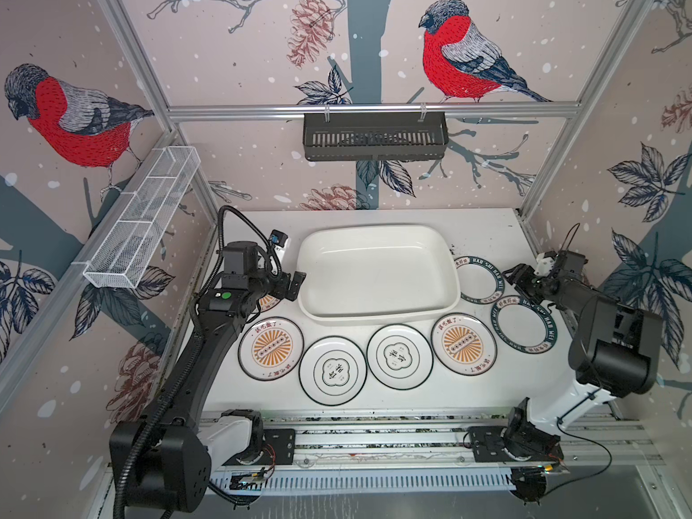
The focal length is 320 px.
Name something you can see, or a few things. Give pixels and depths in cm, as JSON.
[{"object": "aluminium front rail", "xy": [411, 441], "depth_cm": 76.5}, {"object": "black hanging wire basket", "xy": [327, 136], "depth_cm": 95.4}]
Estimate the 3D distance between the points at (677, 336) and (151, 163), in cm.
128.7
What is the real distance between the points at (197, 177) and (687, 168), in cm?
128.9
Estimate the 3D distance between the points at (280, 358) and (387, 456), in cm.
35.5
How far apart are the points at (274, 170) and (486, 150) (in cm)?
71.9
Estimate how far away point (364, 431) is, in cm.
78.3
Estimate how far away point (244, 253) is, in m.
0.608
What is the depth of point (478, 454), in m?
0.733
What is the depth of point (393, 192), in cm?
121.2
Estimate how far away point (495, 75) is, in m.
0.899
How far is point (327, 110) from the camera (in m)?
0.920
